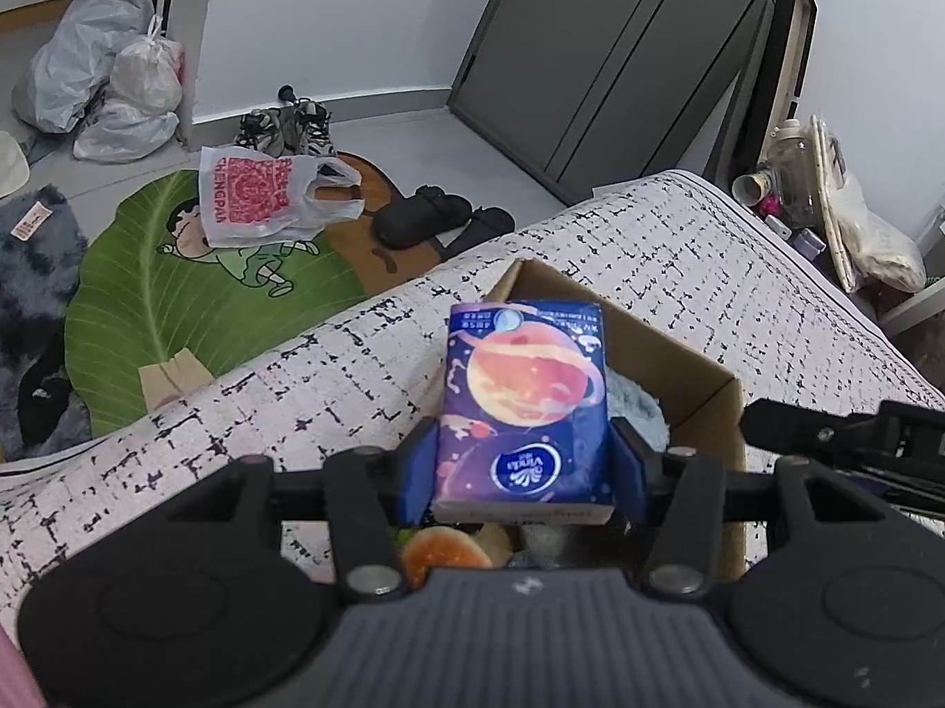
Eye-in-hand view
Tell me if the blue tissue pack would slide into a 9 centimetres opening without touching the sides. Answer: yes
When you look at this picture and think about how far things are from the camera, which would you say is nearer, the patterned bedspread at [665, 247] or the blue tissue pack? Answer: blue tissue pack
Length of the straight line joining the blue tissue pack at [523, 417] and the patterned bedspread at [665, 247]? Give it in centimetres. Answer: 45.4
